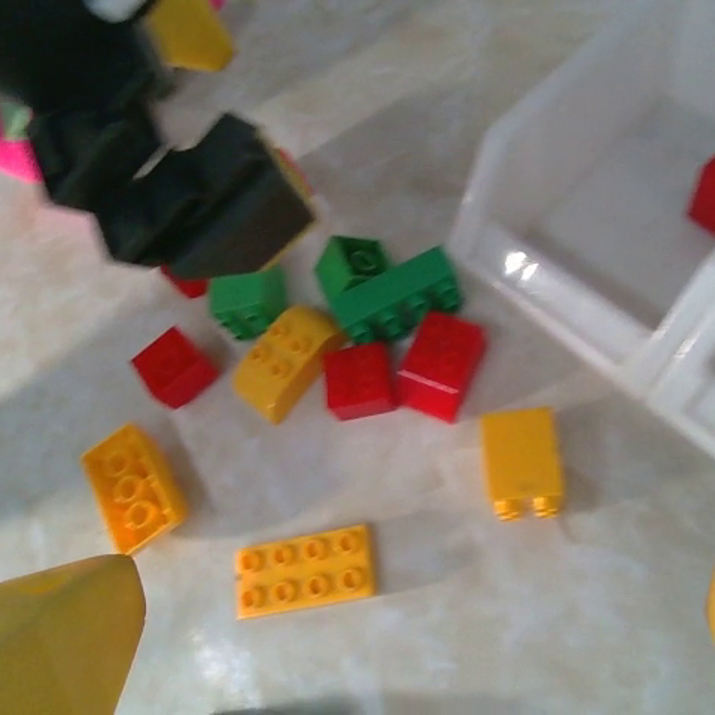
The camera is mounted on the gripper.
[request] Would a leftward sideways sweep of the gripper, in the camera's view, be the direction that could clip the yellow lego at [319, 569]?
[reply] Yes.
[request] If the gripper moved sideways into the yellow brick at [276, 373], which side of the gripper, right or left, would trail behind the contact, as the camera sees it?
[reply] Right.
